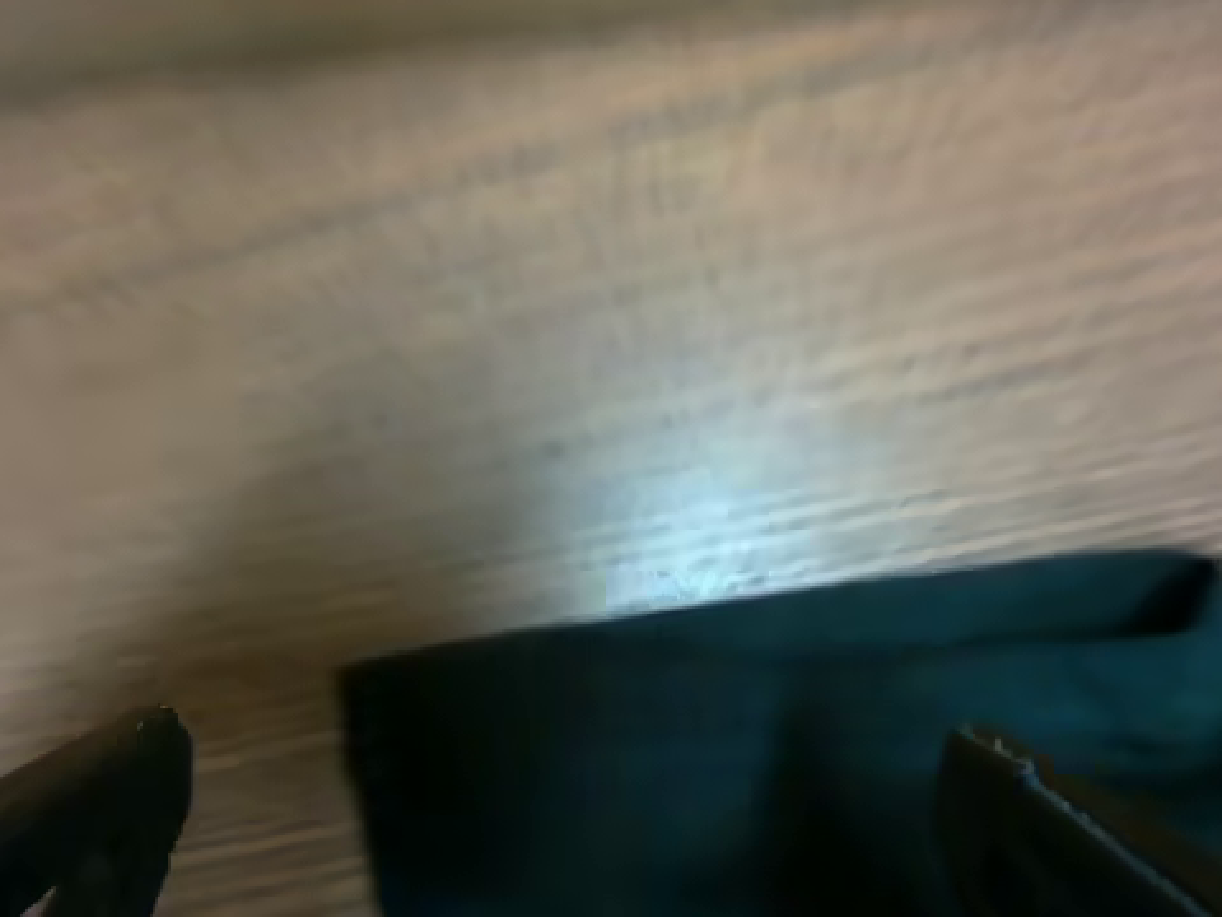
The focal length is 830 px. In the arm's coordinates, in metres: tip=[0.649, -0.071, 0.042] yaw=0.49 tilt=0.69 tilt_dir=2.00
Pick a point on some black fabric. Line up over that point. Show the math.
Black fabric: at (653, 765)
Going straight down, the gripper lands at: (548, 724)
Offset right in the picture ≈ 0.017 m
Offset up in the picture ≈ -0.007 m
Picture right, in the arm's axes = (cos(yaw), sin(yaw)) = (cos(0.49), sin(0.49)) = (0.882, 0.471)
Picture up, in the arm's axes = (-sin(yaw), cos(yaw)) = (-0.471, 0.882)
Move = offset right * picture right + offset up * picture up = 0.017 * (0.882, 0.471) + (-0.007) * (-0.471, 0.882) = (0.018, 0.002) m
New position = tip + move = (0.649, -0.071) + (0.018, 0.002) = (0.667, -0.069) m
Length of the move = sqrt(0.018^2 + 0.002^2) = 0.018 m
Lined up before moving (within 0.02 m)? 0.018 < 0.02, so yes
